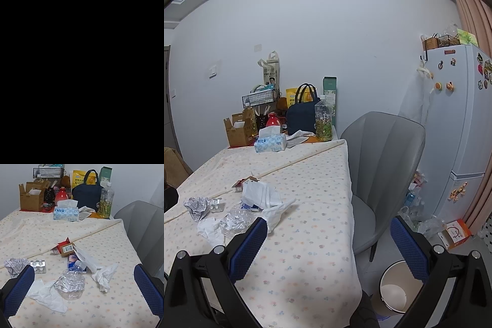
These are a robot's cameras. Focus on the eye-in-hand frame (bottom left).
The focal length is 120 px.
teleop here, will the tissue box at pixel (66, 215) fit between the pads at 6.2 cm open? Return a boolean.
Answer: false
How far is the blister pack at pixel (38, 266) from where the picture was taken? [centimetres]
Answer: 31.9
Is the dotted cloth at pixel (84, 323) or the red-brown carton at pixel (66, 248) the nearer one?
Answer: dotted cloth
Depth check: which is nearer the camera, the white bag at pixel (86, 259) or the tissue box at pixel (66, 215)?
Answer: white bag
